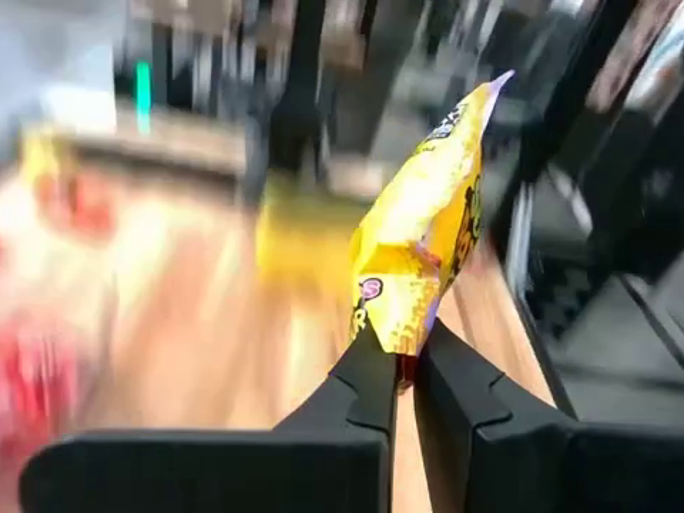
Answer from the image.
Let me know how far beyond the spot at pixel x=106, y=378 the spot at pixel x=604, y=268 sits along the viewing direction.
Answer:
33.6 centimeters
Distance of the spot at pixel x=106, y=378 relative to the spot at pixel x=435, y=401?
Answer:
44.3 centimeters
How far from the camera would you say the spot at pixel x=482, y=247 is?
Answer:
74.4 centimeters
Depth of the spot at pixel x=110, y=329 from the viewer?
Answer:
48.4 centimeters
